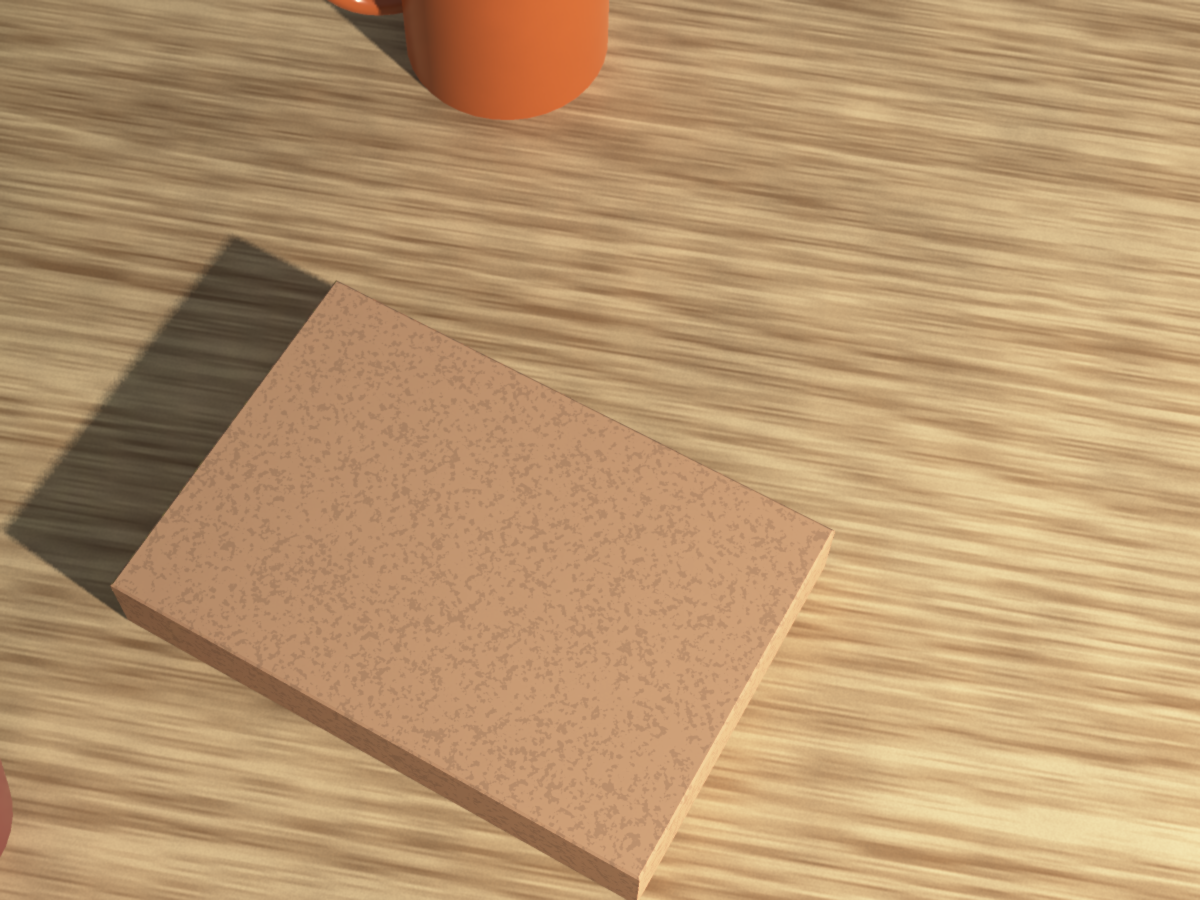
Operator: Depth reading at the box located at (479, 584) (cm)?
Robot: 62.6 centimetres
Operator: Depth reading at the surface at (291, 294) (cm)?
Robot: 71.0 centimetres
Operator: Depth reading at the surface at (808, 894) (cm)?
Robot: 61.3 centimetres
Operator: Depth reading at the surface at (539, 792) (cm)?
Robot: 59.5 centimetres
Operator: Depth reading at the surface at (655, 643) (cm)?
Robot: 61.8 centimetres
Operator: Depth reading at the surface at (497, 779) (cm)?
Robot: 59.7 centimetres
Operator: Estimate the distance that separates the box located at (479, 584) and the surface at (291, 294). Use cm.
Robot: 15.0 centimetres
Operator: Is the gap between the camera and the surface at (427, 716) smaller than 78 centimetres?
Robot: yes
